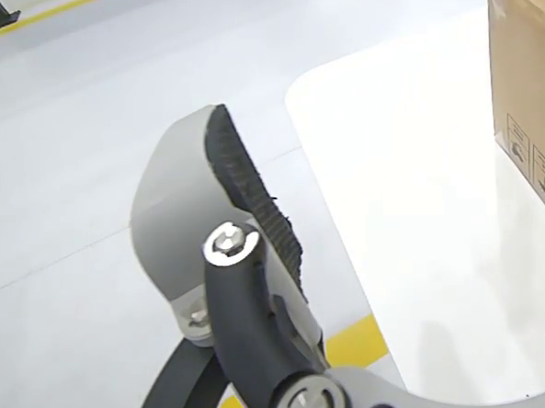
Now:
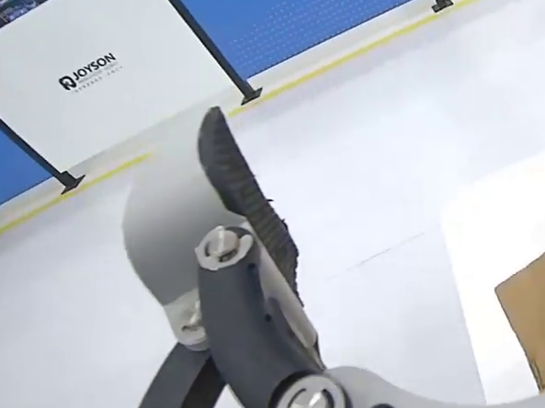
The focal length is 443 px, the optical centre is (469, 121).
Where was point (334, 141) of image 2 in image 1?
[126, 76]
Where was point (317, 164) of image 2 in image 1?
[104, 101]
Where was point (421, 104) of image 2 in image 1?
[241, 37]
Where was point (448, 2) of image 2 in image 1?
out of view
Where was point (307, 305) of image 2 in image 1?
[97, 261]
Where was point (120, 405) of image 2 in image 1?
out of view
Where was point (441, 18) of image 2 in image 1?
out of view
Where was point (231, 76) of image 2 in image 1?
out of view
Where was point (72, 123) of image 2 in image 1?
out of view
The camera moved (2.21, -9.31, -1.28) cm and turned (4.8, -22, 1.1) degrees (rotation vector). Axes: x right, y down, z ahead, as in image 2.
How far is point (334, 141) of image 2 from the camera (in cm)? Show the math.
In image 1: (126, 76)
Lens distortion: too large to triangulate
Estimated depth ≈ 208.6 cm
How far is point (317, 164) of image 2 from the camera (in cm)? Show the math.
In image 1: (104, 101)
Lens distortion: too large to triangulate
Estimated depth ≈ 199.0 cm
